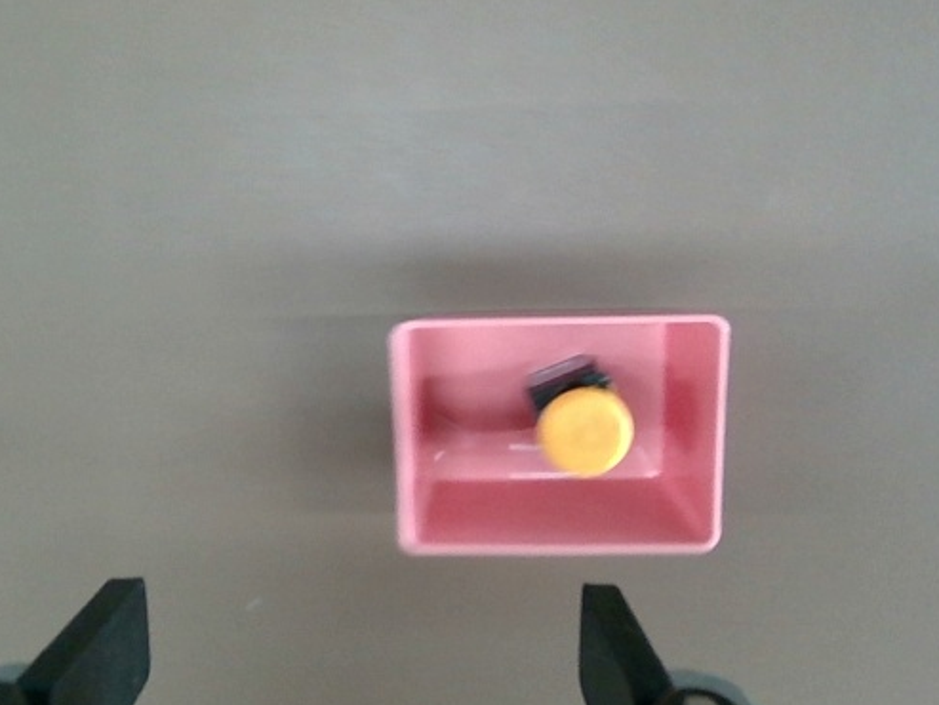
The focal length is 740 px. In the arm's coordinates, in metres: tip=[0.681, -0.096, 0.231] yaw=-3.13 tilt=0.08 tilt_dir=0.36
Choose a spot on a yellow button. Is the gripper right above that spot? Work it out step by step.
Yellow button: pixel (587, 427)
Going straight down, the gripper lands at: (424, 392)
Offset right in the image ≈ 0.073 m
Offset up in the image ≈ -0.003 m
Image right, in the arm's axes = (cos(yaw), sin(yaw)) = (cos(-3.13), sin(-3.13)) = (-1.000, -0.012)
Image up, in the arm's axes = (-sin(yaw), cos(yaw)) = (0.012, -1.000)
Move = offset right × image right + offset up × image up = 0.073 × (-1.000, -0.012) + (-0.003) × (0.012, -1.000) = (-0.073, 0.002) m
Goal = tip + move = (0.681, -0.096) + (-0.073, 0.002) = (0.608, -0.094) m
Distance to move = √((-0.073)² + 0.002²) = 0.073 m
Lined up (within 0.02 m)? 0.073 ≥ 0.02, so no
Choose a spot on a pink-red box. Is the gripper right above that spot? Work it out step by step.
Pink-red box: pixel (480, 492)
Going straight down, the gripper lands at: (424, 392)
Offset right in the image ≈ 0.029 m
Offset up in the image ≈ -0.058 m
Image right, in the arm's axes = (cos(yaw), sin(yaw)) = (cos(-3.13), sin(-3.13)) = (-1.000, -0.012)
Image up, in the arm's axes = (-sin(yaw), cos(yaw)) = (0.012, -1.000)
Move = offset right × image right + offset up × image up = 0.029 × (-1.000, -0.012) + (-0.058) × (0.012, -1.000) = (-0.030, 0.058) m
Goal = tip + move = (0.681, -0.096) + (-0.030, 0.058) = (0.651, -0.038) m
Distance to move = √((-0.030)² + 0.058²) = 0.065 m
Lined up (within 0.02 m)? 0.065 ≥ 0.02, so no
